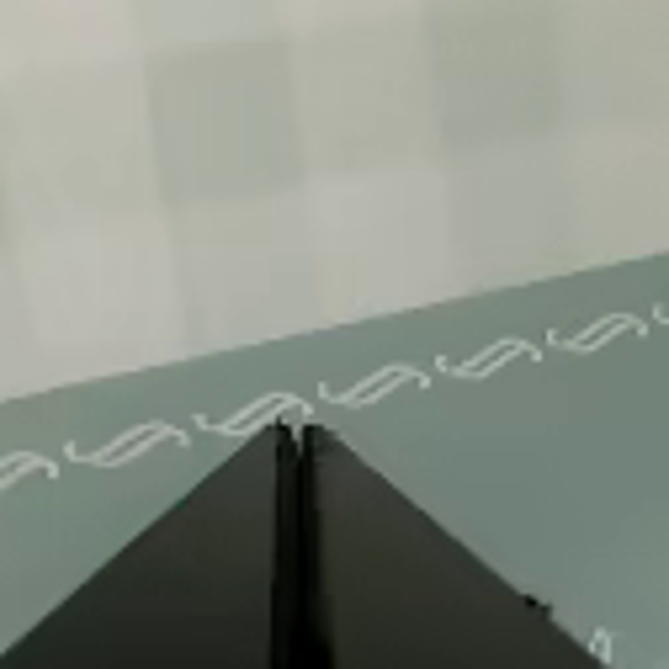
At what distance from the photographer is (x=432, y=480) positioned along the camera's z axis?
1.196 ft

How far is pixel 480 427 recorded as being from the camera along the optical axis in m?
0.366

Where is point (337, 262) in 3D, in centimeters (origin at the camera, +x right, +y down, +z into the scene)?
(0.1, -1.9, 34.5)

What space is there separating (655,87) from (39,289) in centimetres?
18.2

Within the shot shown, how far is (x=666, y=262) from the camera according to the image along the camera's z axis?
0.375m

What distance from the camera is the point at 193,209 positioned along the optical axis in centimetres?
33.1

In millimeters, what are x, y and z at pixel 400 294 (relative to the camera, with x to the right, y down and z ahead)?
(18, -11, 352)

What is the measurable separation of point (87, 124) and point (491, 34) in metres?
0.112

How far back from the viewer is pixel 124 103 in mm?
320

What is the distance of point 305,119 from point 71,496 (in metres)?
0.116

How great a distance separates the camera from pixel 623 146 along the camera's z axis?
0.364 m

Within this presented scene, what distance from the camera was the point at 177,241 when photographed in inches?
13.03

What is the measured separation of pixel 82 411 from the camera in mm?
332

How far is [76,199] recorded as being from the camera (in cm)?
32.1

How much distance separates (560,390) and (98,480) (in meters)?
0.134

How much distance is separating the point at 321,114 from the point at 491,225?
59mm

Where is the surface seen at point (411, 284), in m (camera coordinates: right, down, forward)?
(0.021, -0.014, 0.353)

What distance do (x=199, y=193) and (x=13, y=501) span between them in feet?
0.305
